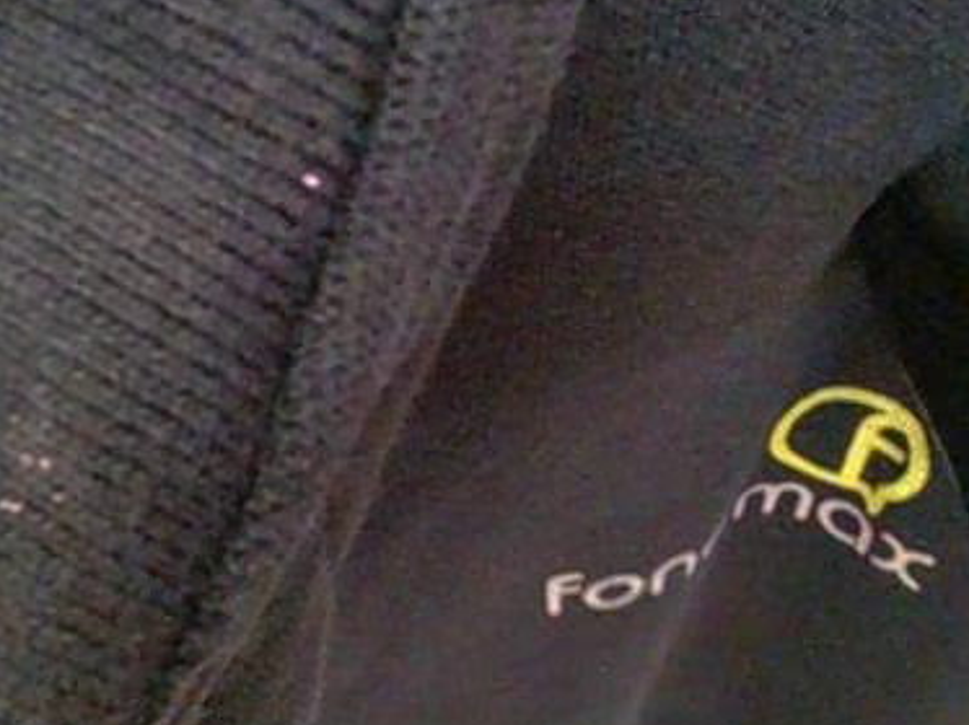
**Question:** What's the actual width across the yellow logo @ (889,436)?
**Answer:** 1.7 cm.

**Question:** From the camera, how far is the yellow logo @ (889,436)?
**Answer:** 11.6 cm.

